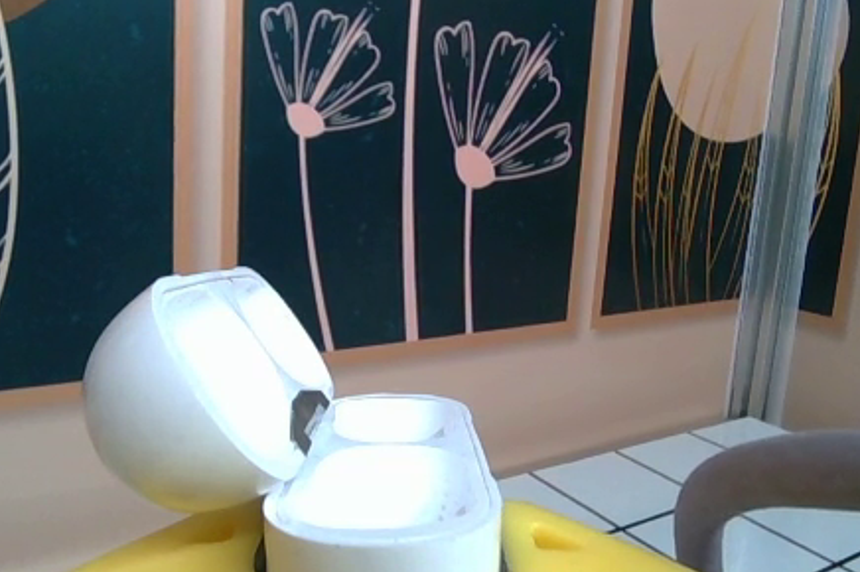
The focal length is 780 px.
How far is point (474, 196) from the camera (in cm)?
61.3
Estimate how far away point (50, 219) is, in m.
0.46
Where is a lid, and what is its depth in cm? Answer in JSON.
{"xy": [210, 389], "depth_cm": 7.9}
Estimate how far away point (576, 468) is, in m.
0.65
